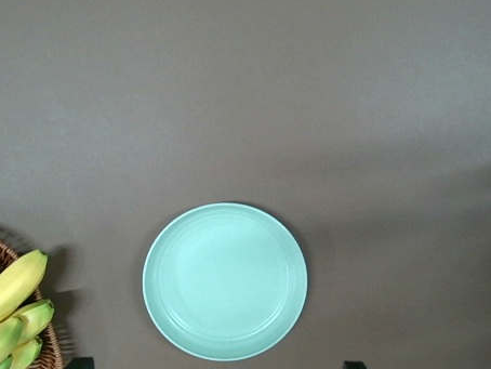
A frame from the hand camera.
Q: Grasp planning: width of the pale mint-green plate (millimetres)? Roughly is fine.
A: 200
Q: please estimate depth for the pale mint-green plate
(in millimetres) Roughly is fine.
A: 524
